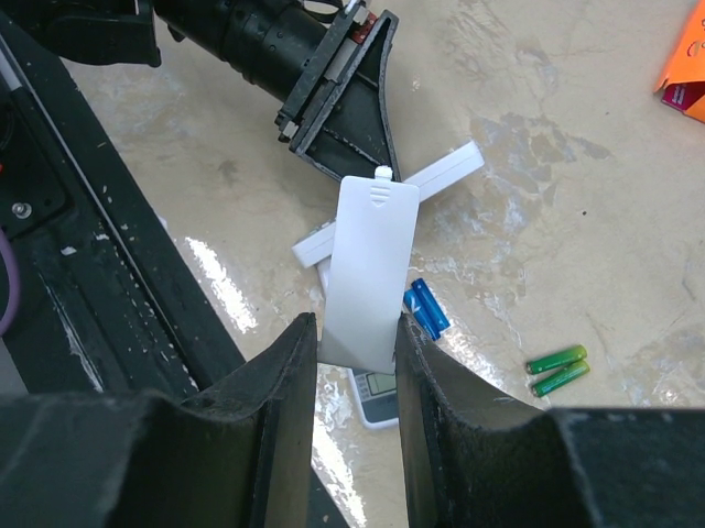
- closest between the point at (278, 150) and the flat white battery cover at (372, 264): flat white battery cover at (372, 264)
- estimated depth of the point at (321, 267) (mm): 334
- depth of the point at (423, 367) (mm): 95
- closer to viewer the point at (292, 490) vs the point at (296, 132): point at (292, 490)
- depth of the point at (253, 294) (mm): 343
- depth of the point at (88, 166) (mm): 372
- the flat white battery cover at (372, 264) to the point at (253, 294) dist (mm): 231
